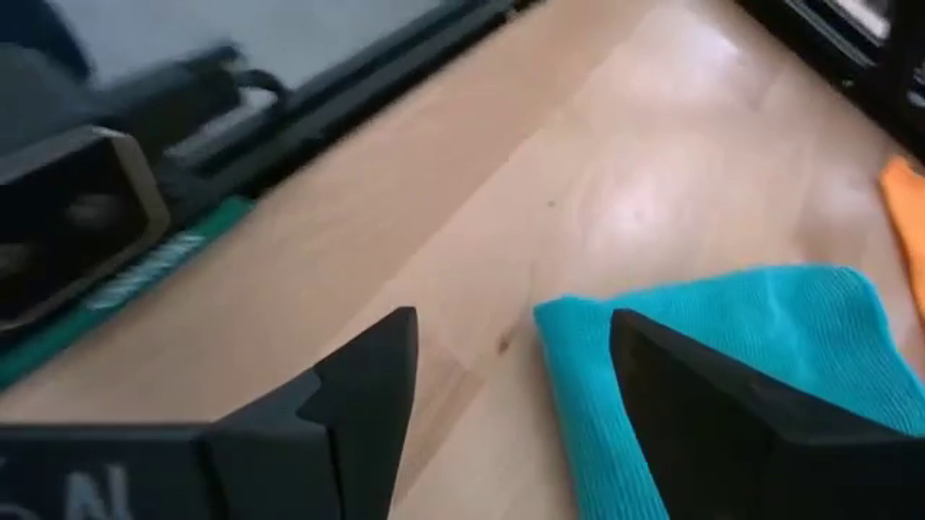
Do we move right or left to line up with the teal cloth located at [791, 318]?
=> right
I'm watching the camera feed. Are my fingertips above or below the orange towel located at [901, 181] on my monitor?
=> below
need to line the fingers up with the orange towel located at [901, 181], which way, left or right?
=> right
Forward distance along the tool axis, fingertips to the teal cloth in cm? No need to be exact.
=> 7
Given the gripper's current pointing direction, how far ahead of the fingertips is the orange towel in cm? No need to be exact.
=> 21
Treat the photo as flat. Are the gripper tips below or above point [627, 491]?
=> above
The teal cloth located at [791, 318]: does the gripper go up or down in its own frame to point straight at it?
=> down
